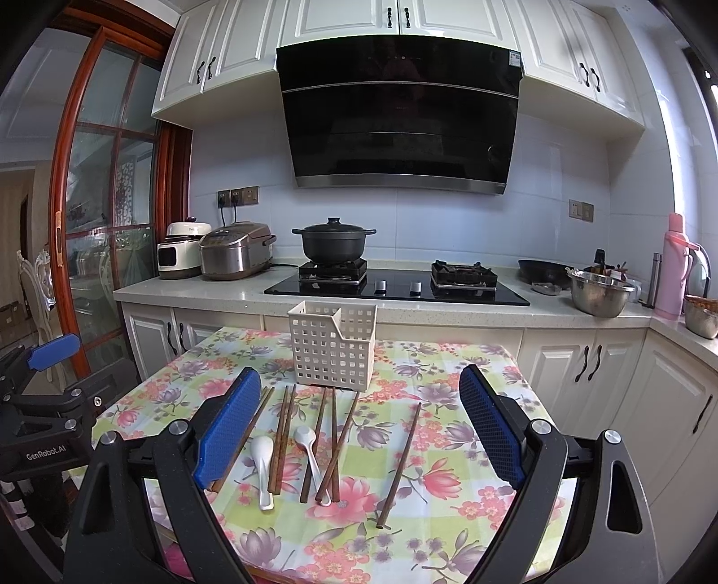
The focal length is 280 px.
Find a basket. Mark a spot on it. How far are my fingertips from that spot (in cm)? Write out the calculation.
Where the fingertips would meet: at (363, 373), depth ≈ 12.9 cm
Basket: at (332, 337), depth ≈ 46.7 cm
Forward = object depth - fingertip depth = 46.7 - 12.9 = 33.8 cm
Right of the fingertips ≈ -4.9 cm
Down from the fingertips ≈ 3.2 cm
Straight-line distance = √(forward² + right² + down²) = √(33.8² + (-4.9)² + 3.2²) = 34.3 cm
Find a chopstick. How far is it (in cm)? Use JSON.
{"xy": [404, 455], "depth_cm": 33.3}
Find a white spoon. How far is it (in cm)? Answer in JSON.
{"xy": [305, 436], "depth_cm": 34.5}
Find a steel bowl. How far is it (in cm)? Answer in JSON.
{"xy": [597, 294], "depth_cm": 58.6}
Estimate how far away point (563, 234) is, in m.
1.079
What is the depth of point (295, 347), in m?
0.487
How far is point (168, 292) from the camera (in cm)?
81.9
